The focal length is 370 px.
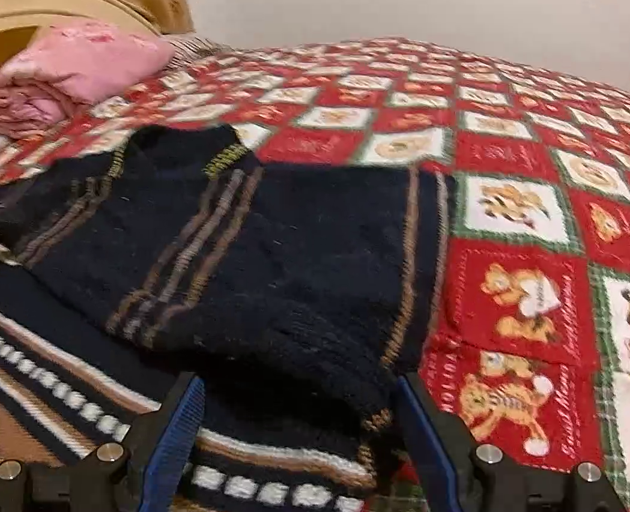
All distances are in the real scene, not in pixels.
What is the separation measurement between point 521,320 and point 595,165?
0.255 meters

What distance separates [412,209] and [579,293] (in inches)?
4.28

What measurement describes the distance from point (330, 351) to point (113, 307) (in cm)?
12.2

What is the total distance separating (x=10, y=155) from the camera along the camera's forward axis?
0.536 m

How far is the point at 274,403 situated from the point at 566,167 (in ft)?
1.048

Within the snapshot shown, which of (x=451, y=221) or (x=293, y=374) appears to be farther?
(x=451, y=221)

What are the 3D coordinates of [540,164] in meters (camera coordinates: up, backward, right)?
(0.085, -0.280, 0.202)

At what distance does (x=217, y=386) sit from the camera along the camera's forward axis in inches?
5.34

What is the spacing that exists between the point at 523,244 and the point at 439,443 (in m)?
0.167

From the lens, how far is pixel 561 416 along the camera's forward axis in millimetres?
116

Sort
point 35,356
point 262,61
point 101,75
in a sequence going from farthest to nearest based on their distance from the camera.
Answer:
point 262,61, point 101,75, point 35,356

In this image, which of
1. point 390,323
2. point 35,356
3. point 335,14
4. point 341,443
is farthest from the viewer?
point 335,14

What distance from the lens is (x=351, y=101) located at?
0.474m

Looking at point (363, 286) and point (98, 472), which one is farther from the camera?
point (363, 286)

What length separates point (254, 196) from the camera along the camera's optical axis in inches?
9.37

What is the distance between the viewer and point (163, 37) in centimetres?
104.9

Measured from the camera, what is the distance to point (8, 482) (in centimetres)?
4.7

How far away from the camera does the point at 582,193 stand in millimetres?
241

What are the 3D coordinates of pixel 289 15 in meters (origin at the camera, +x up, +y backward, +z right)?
(1.189, -1.542, -0.110)

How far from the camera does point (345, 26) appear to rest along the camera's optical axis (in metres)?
1.568

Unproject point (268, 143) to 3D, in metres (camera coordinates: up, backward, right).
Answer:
(0.117, -0.369, -0.047)

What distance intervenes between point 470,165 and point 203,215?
0.214 m

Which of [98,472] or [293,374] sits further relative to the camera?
[293,374]
